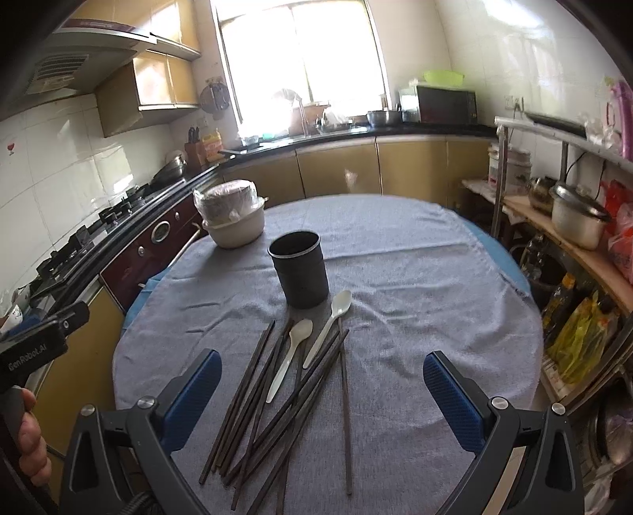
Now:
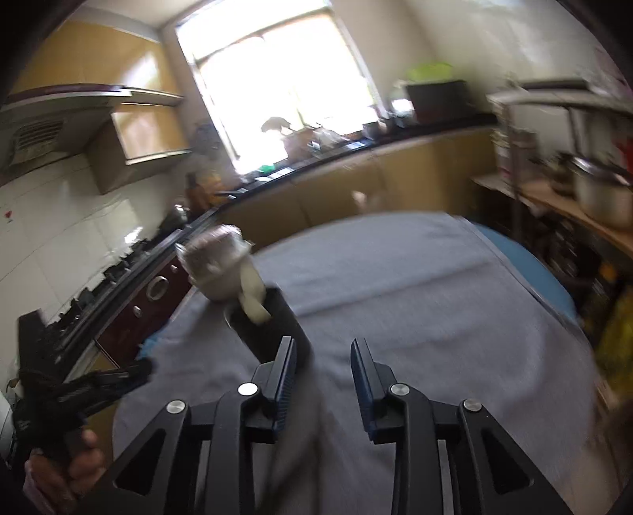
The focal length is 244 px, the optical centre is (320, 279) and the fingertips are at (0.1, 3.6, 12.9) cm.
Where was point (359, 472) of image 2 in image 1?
[374, 370]
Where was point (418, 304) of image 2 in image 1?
[412, 265]
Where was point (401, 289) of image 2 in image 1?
[398, 252]
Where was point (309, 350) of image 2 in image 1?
[327, 286]
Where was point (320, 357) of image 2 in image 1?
[334, 292]
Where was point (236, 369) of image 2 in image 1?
[257, 302]
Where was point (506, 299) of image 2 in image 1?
[481, 274]
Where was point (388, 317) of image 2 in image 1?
[387, 269]
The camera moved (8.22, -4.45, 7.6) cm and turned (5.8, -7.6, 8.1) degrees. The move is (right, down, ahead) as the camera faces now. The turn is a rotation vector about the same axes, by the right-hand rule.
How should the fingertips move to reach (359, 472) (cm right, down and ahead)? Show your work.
Match in image 1: (374, 370)
Lens distortion: too large to triangulate
Depth by eye ≈ 16.4 cm
Right of the camera ≈ 3.4 cm
Down from the camera ≈ 17.1 cm
Offset = (right, down, depth) - fingertips = (3.4, 17.1, 16.4) - (0.1, 3.6, 12.9) = (3.3, 13.5, 3.5) cm
If I closed now, would that point be between the fingertips? no
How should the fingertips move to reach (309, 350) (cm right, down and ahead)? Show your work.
Match in image 1: (327, 286)
Lens distortion: small
Without the rotation = (327, 286) rotated by (-5.8, 7.6, -8.1) degrees = (363, 308)
Disparity in x = 363 - 309 = 54 px
Pixels from centre = 363 - 320 = 43 px
Depth = (focal length * move right - pixels from centre * move ahead) / disparity = (244 * 8.22 - 43 * 7.6) / 54 = (2005.68 - 326.8) / 54 = 1678.88 / 54 = 31.1 cm
Right of the camera ≈ -1.4 cm
Down from the camera ≈ 9.3 cm
Offset = (right, down, depth) - fingertips = (-1.4, 9.3, 31.1) - (0.1, 3.6, 12.9) = (-1.5, 5.7, 18.2) cm
If I closed now, would that point be between the fingertips? no
